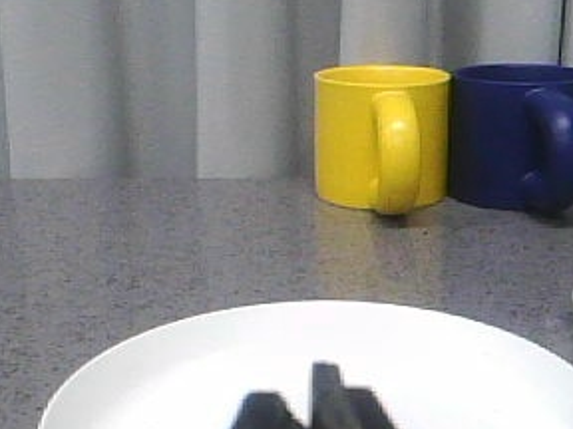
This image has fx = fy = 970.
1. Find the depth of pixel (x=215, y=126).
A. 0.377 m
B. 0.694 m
B.
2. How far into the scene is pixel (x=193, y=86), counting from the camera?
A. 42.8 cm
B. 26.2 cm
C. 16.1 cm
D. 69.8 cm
D.
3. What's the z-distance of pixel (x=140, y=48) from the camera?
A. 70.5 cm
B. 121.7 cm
A.
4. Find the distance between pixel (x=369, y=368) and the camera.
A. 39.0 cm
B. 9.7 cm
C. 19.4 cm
A.
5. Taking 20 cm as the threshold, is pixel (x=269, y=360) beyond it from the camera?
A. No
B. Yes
B.
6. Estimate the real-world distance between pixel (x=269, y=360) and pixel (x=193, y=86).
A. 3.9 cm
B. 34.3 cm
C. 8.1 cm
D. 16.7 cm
B.
